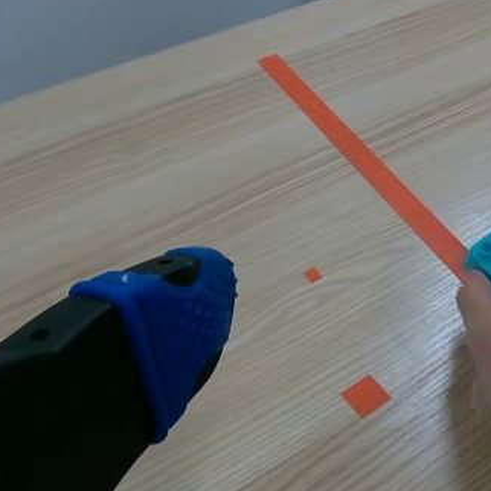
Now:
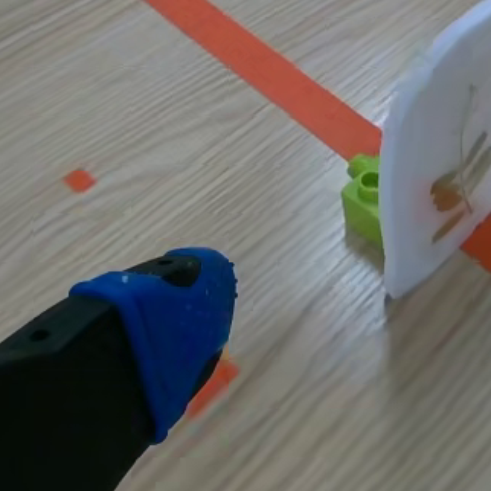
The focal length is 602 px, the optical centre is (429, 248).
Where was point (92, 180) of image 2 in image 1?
[319, 276]
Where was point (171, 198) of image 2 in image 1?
[362, 294]
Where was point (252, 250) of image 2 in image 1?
[404, 333]
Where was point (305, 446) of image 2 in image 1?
[421, 448]
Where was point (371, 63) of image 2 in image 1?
[490, 229]
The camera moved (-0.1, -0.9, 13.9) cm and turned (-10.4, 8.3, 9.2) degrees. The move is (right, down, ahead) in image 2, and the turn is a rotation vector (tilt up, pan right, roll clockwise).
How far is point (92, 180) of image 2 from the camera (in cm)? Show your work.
Same point in image 1: (319, 276)
Lens distortion: small
With the camera's turn undone = (319, 276) rotated by (10.4, -8.3, -9.2) degrees = (222, 191)
Parallax in x = 222 − 92 = 130 px
Pixels from centre = 222 − 429 = -207 px
Depth = (focal length × move right − pixels from centre × move ahead) ÷ parallax = (602 × (-0.1) − (-207) × 13.9) ÷ 130 = (-60.2 − (-2877.3)) ÷ 130 = 2817.1 ÷ 130 = 21.7 cm
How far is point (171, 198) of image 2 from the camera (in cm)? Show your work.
Same point in image 1: (362, 294)
Lens distortion: small
With the camera's turn undone = (362, 294) rotated by (10.4, -8.3, -9.2) degrees = (271, 202)
Parallax in x = 271 − 171 = 100 px
Pixels from centre = 271 − 429 = -158 px
Depth = (focal length × move right − pixels from centre × move ahead) ÷ parallax = (602 × (-0.1) − (-158) × 13.9) ÷ 100 = (-60.2 − (-2196.2)) ÷ 100 = 2136 ÷ 100 = 21.4 cm
